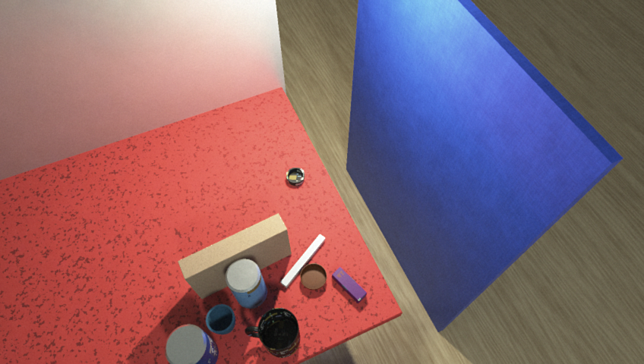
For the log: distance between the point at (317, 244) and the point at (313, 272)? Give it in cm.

6.3

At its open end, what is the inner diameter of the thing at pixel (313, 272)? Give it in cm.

5.5

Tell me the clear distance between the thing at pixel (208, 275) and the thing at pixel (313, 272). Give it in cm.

4.7

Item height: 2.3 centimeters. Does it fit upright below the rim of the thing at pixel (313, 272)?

No.

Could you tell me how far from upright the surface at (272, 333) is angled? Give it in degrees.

89

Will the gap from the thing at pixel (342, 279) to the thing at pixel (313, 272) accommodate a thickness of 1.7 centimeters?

No.

